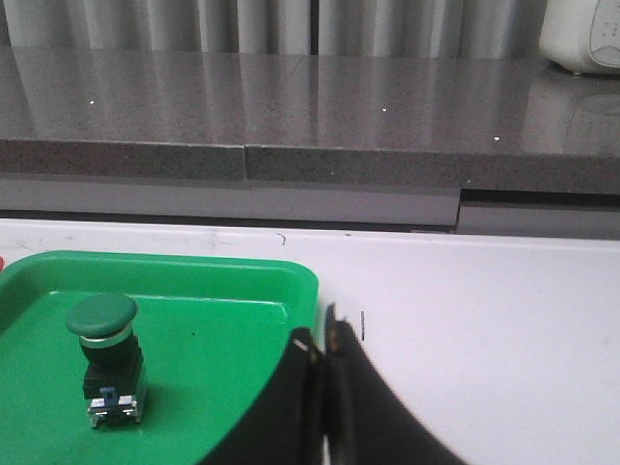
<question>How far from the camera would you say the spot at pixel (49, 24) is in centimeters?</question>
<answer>99.3</answer>
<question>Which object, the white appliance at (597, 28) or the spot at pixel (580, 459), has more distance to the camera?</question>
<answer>white appliance at (597, 28)</answer>
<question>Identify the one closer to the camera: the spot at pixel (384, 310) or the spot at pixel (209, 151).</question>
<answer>spot at pixel (384, 310)</answer>
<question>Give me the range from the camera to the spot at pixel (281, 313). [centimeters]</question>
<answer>42.1</answer>
